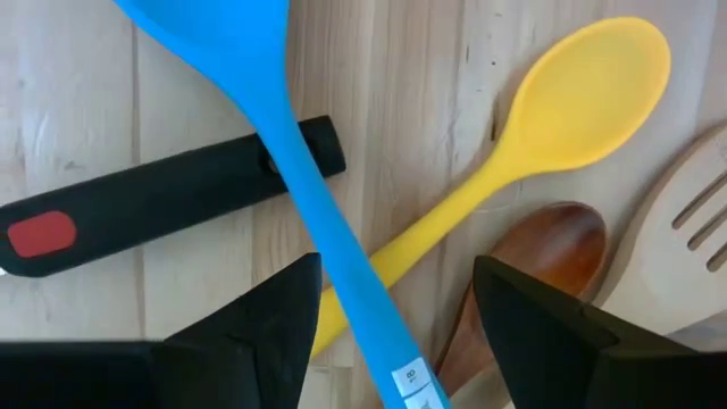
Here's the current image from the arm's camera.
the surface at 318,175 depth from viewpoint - 12 cm
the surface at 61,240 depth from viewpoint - 12 cm
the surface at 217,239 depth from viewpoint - 15 cm
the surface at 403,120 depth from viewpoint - 14 cm
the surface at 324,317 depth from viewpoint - 14 cm
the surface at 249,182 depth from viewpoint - 13 cm
